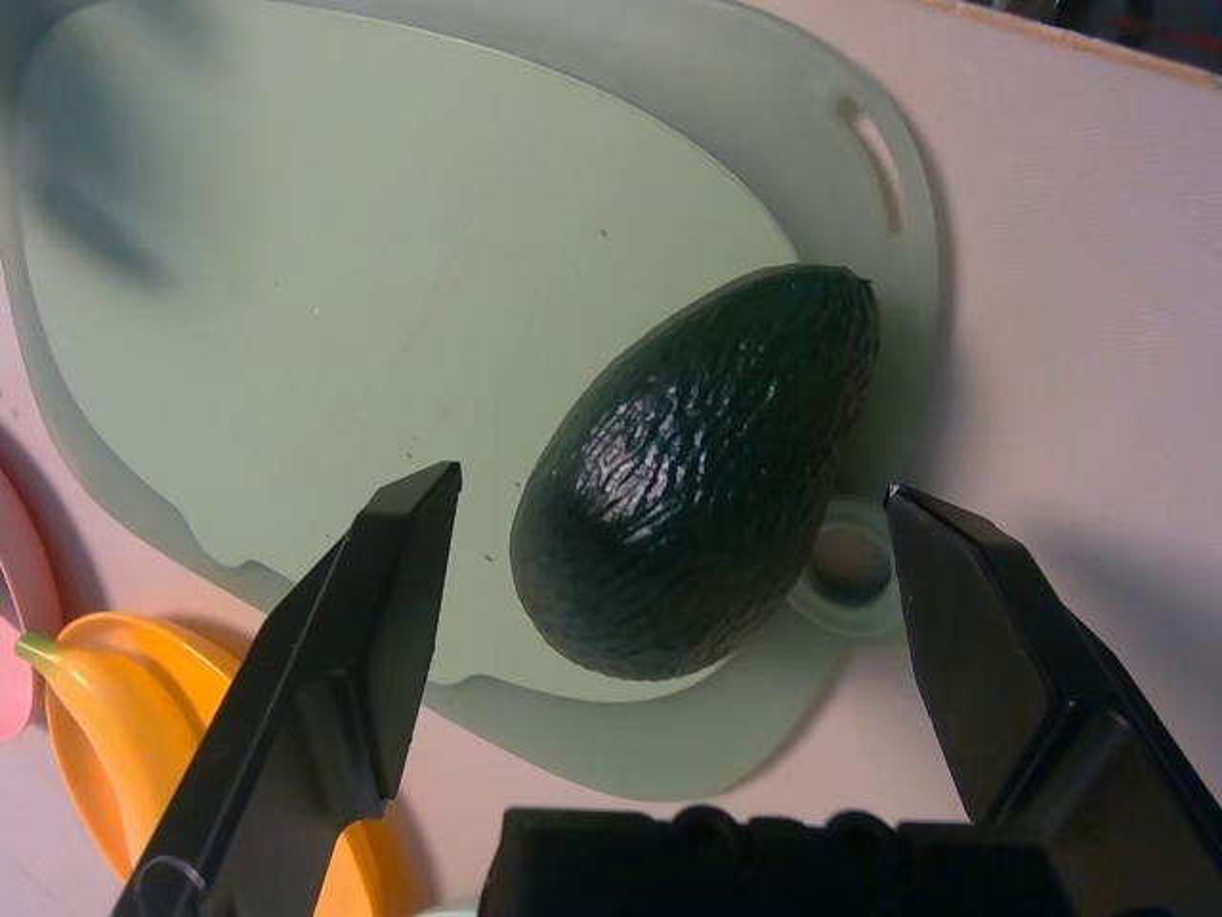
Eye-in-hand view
To tow the banana over to the fruit at pixel (676, 495), which way should the robot drag it, left or right?
Answer: right
If I push the banana from its right side, will it move away from the centre or toward the centre of the photo?
Answer: away from the centre
